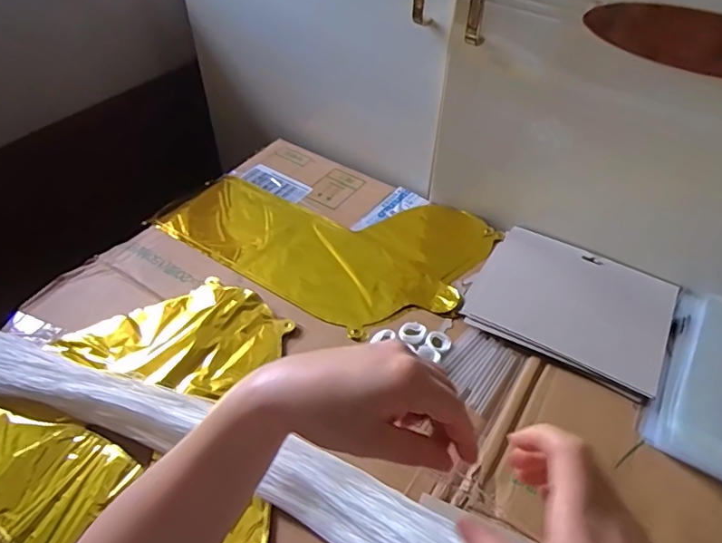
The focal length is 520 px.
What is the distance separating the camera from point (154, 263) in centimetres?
62.6

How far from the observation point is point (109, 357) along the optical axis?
1.693 ft

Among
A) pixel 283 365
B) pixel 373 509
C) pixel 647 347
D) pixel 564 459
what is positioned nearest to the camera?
pixel 564 459

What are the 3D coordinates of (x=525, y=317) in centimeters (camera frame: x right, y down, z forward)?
(18.2, 5.1, 57.0)

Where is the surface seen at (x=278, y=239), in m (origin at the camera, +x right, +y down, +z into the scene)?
(-0.102, -0.040, 0.655)

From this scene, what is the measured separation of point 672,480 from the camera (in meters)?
0.45

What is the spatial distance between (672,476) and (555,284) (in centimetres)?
22.5

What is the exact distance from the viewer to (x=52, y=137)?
886mm

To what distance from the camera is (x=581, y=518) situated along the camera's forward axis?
0.770 feet

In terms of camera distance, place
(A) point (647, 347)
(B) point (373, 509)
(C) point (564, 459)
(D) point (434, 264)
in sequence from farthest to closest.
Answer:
1. (D) point (434, 264)
2. (A) point (647, 347)
3. (B) point (373, 509)
4. (C) point (564, 459)

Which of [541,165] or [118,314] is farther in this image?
[541,165]

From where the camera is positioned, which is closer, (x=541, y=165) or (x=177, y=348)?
(x=177, y=348)

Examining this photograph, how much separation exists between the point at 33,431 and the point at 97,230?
2.001 ft

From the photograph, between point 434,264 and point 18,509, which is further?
point 434,264

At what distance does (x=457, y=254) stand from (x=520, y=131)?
17.1cm

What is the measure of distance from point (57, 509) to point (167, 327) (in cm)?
17.7

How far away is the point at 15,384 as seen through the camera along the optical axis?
479mm

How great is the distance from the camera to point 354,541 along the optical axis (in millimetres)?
412

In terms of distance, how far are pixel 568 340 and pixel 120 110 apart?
83.6 centimetres

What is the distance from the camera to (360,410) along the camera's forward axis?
0.27 meters

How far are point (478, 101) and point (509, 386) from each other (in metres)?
0.34

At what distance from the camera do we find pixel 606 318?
566 mm

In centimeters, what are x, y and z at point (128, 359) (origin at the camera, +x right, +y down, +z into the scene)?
(-22.4, 8.5, 51.7)
